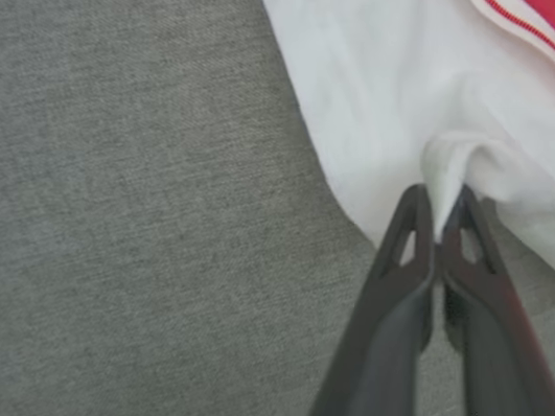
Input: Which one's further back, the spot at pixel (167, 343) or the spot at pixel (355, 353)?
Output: The spot at pixel (167, 343).
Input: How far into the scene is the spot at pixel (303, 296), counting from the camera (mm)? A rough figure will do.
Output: 163 millimeters.
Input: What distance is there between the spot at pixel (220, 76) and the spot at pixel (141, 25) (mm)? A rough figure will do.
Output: 25 millimeters.
